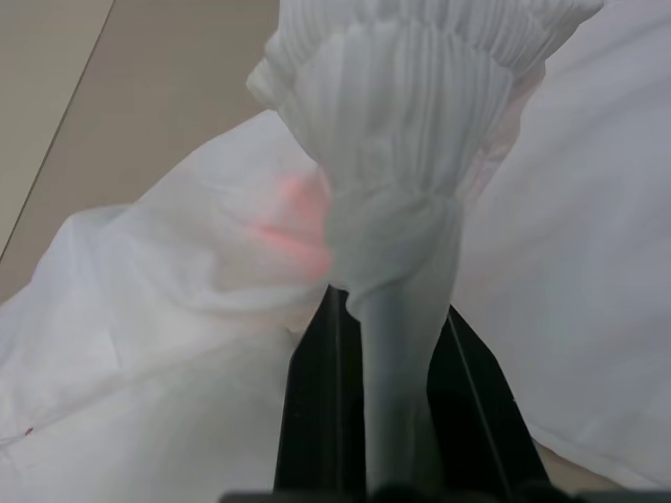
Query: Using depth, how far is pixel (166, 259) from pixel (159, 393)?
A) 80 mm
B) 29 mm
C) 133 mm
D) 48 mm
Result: D)
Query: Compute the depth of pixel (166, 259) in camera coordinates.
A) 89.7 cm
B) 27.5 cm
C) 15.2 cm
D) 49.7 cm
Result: C)
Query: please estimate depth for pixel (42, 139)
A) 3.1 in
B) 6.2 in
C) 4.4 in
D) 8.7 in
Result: D)
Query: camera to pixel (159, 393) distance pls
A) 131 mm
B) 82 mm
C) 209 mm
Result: A)
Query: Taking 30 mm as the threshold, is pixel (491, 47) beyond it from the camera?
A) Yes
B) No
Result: A)
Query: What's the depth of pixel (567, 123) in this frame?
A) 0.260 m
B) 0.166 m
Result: B)
